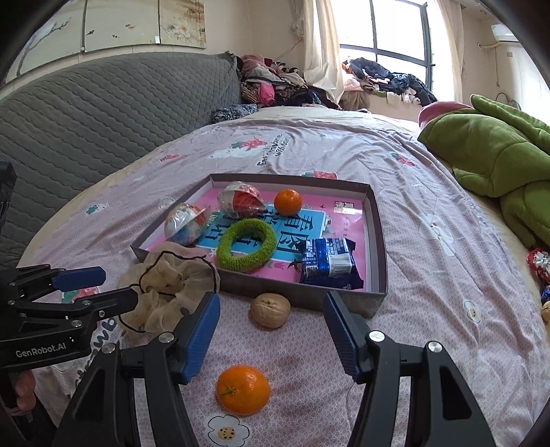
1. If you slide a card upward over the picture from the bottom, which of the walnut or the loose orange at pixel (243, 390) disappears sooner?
The loose orange
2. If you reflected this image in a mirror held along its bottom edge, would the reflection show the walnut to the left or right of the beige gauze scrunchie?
Right
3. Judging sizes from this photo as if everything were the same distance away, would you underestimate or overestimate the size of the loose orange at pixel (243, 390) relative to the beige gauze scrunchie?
Overestimate
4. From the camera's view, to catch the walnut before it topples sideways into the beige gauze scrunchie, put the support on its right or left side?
Left
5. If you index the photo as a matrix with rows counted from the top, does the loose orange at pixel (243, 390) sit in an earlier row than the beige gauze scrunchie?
No
